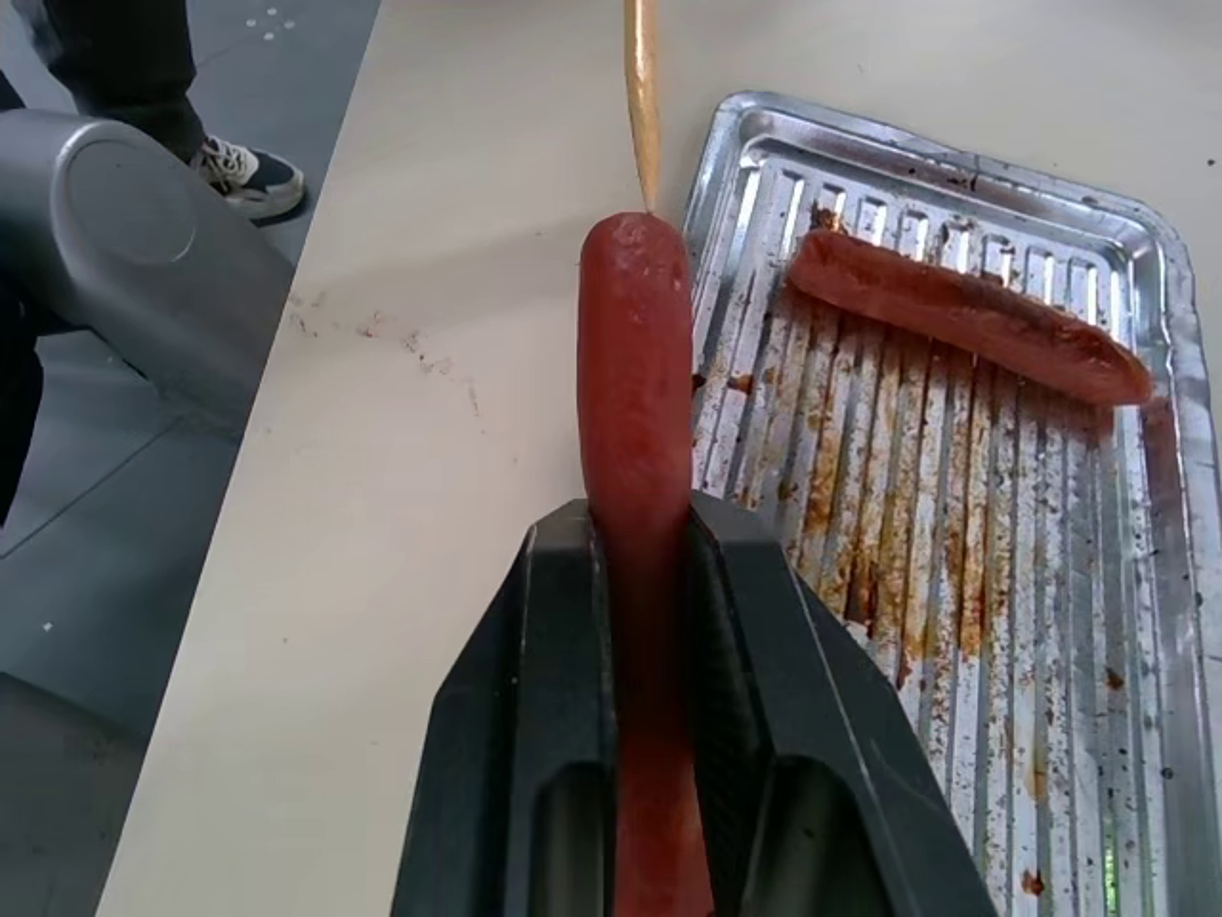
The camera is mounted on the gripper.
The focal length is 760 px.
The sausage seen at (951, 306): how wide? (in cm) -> Something like 1.7 centimetres.
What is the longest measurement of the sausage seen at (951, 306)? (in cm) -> Somewhere around 9.7 centimetres.
